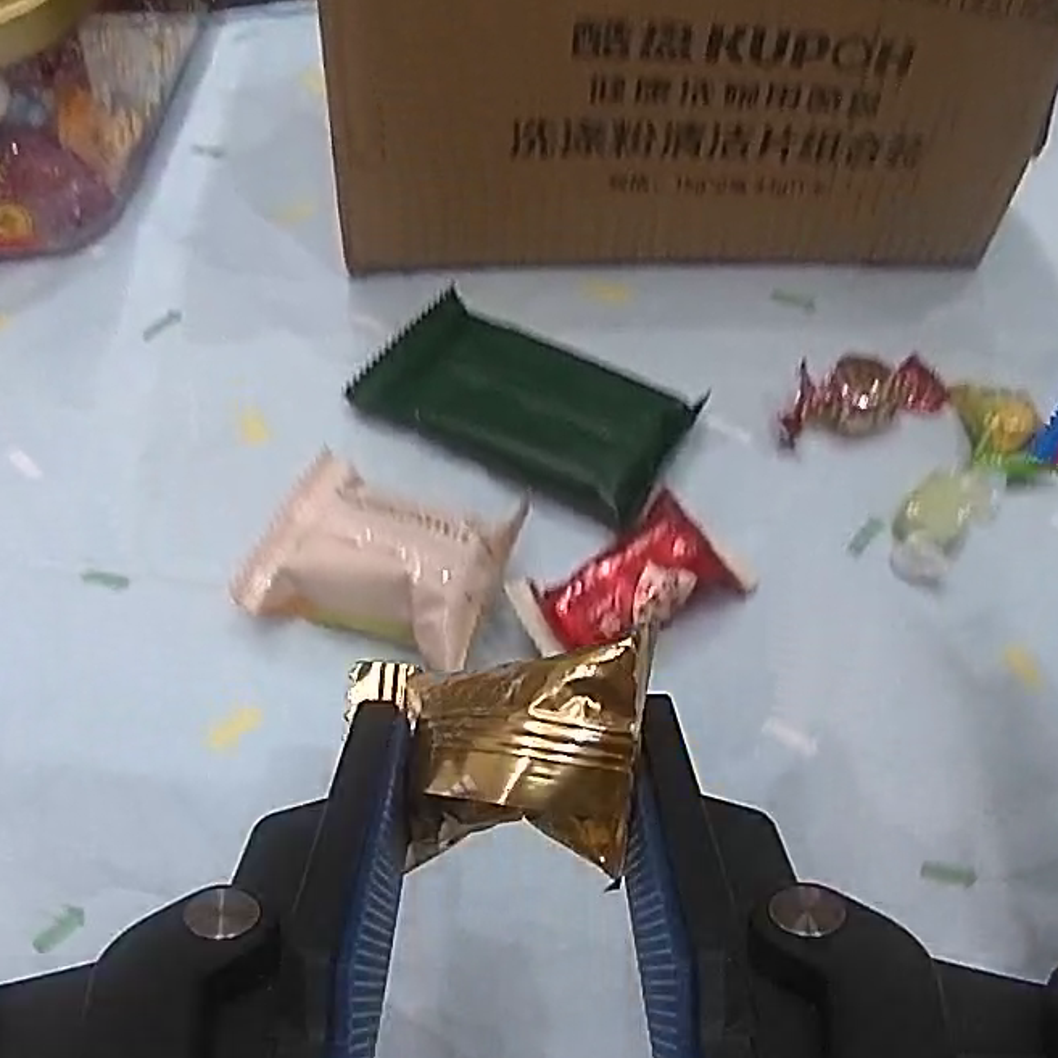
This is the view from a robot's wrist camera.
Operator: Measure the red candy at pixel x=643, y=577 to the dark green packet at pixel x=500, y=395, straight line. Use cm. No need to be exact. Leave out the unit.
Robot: 7
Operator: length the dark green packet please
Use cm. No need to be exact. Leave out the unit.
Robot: 9
